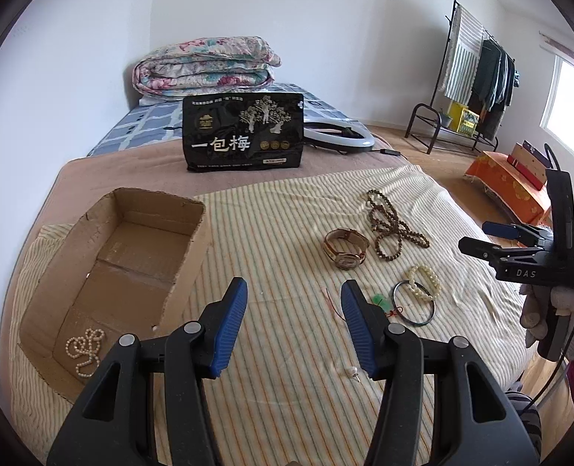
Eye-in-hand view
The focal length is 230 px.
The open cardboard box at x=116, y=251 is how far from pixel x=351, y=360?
0.319 m

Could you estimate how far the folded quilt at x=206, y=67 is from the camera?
0.842 m

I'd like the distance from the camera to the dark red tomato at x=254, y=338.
I can't answer that: there isn't a dark red tomato in the photo.

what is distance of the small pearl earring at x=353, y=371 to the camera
0.195 m

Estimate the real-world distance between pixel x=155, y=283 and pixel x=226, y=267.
0.091 m

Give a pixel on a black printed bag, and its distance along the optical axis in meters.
x=243, y=134, 0.404 m

